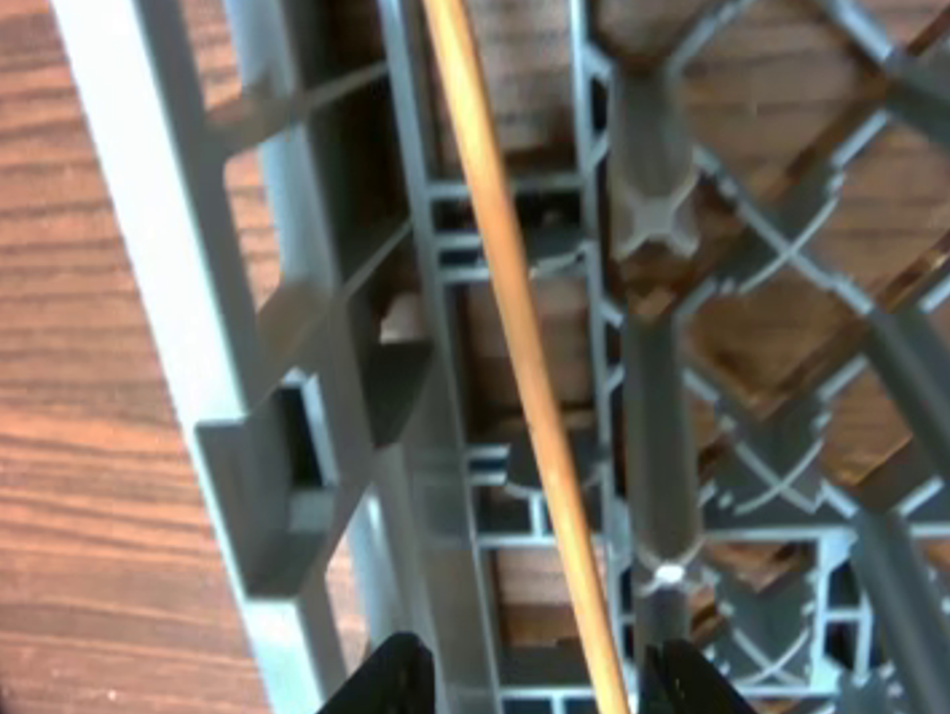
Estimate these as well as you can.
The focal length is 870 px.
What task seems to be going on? The gripper seems to be picking up or placing a thin tan stick in a grey plastic rack.
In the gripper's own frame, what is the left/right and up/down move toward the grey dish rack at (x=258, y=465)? left: 0.040 metres, up: 0.005 metres
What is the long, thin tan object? It looks like a wooden stick or handle.
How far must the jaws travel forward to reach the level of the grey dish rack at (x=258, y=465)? 0.038 metres
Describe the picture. A close-up looks down on a grey plastic rack or crate with a lattice base on a brown wood-grain surface, with a thin tan stick lying across it and dark gripper tips at the bottom edge.
